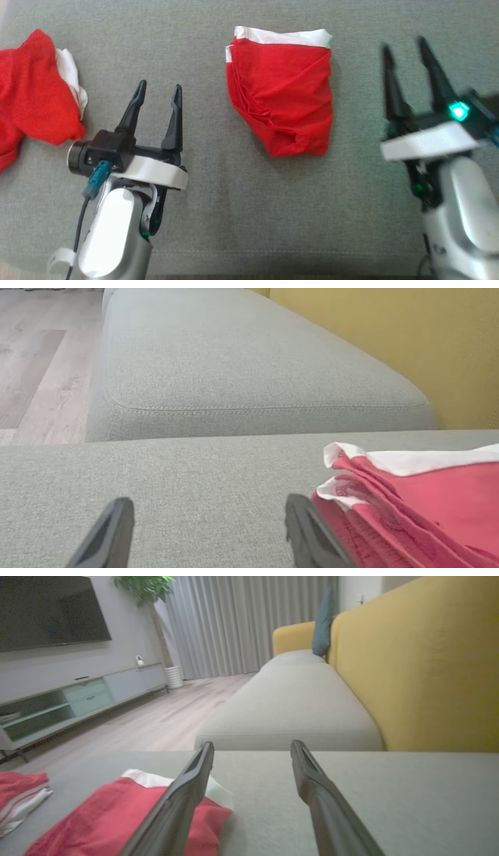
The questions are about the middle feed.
distant one of the surface at (240, 325), the surface at (75, 321):
the surface at (75, 321)
distant one of the surface at (278, 534), the surface at (50, 386):
the surface at (50, 386)
3D distance between the surface at (50, 386) and the surface at (75, 321):
113 centimetres
distance camera to the surface at (281, 392):
60 centimetres
